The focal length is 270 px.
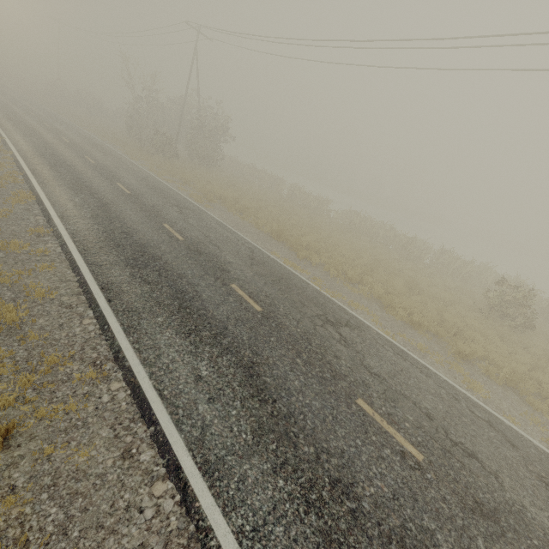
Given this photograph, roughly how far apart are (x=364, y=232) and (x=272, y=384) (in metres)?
19.8

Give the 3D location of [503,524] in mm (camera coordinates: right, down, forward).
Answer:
(3813, 4170, 4578)

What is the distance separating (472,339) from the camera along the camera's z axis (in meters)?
11.0

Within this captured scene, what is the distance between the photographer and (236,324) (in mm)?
7207

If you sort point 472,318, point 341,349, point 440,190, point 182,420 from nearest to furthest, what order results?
point 182,420 < point 341,349 < point 472,318 < point 440,190

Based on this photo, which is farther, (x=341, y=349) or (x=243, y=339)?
(x=341, y=349)

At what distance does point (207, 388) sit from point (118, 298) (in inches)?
135

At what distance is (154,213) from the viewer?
12.7 meters

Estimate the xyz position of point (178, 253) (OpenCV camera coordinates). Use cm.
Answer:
(-342, -75, 983)

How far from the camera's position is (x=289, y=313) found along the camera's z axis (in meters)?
8.47

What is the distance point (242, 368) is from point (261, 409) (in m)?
1.02

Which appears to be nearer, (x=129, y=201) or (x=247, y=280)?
(x=247, y=280)

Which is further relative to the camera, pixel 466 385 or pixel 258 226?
pixel 258 226

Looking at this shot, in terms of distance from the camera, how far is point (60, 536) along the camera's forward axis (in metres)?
3.20

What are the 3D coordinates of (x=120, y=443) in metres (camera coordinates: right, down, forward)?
(-2.36, 2.60, 4.21)

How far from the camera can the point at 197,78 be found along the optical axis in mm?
28250

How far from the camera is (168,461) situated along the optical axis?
4.12m

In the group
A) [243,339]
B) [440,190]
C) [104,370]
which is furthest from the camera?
[440,190]

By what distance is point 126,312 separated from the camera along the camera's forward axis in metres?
6.53

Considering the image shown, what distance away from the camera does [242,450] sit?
4.46 m

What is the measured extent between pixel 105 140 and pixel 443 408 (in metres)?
34.3
